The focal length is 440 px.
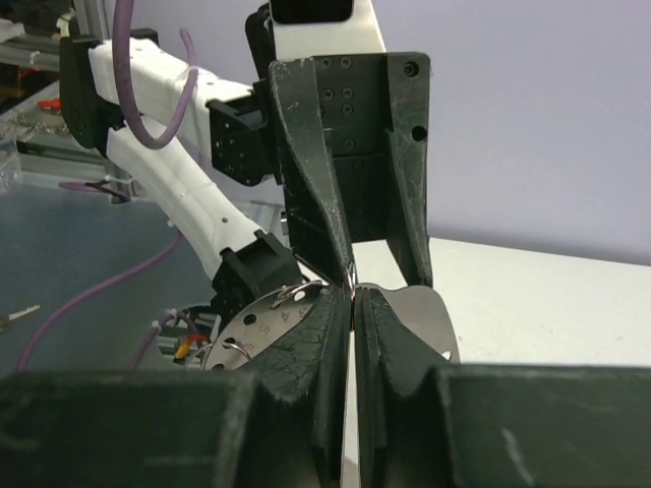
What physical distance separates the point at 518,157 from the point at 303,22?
1.880 feet

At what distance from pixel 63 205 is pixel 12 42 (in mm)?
619

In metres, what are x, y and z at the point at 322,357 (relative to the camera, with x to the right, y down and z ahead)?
(0.000, 0.022, 0.087)

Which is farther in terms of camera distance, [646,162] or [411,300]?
[646,162]

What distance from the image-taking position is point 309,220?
22.0 centimetres

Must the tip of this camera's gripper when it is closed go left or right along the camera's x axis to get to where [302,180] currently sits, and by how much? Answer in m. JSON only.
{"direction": "left", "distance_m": 0.020}

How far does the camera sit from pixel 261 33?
0.965 feet

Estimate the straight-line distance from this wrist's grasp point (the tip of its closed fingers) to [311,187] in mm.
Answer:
66

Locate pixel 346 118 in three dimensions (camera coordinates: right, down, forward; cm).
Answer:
(1.1, -6.4, 22.4)

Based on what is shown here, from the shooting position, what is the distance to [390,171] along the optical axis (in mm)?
211

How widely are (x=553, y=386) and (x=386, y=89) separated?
20.3cm

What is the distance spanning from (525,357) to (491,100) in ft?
1.234

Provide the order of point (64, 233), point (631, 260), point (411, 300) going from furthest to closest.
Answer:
point (631, 260) → point (64, 233) → point (411, 300)

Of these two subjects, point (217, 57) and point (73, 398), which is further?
point (217, 57)

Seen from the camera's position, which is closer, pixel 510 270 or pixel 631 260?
pixel 510 270

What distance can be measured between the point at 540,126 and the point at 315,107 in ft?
1.879

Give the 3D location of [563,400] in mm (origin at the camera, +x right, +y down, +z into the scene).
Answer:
(17, 11, 31)

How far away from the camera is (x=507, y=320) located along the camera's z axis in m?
0.648

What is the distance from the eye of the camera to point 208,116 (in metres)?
0.367

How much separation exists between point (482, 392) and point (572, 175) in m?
0.795

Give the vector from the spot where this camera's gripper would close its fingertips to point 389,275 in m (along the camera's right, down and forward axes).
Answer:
(0.092, 0.031, 0.546)

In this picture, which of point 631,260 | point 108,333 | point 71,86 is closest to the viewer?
point 71,86

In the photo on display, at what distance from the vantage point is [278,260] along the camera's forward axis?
0.480m

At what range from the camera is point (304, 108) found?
0.679ft

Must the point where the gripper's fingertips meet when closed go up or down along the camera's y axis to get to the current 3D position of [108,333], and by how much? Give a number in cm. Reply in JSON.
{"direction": "down", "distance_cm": 8.9}

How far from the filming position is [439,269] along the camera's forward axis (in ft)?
2.363

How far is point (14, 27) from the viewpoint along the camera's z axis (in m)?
1.087
